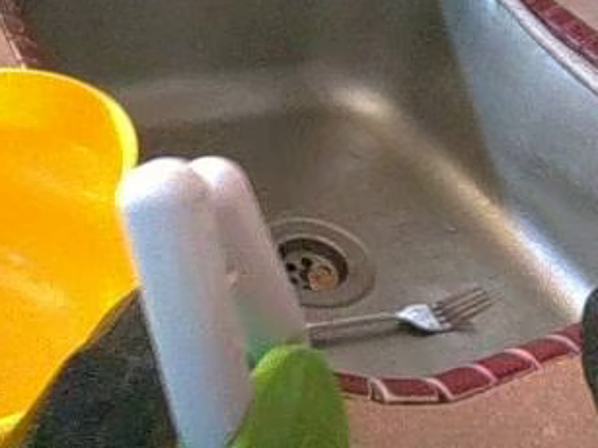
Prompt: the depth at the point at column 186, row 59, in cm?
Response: The depth is 58.6 cm.

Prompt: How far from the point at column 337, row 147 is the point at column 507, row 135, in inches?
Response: Around 5.5 in, point to point.

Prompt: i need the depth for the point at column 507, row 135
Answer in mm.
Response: Roughly 540 mm.

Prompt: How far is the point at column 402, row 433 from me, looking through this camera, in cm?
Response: Close to 22.1 cm.

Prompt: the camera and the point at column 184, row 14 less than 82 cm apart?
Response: Yep

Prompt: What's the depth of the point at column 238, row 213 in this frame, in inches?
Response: About 2.8 in.

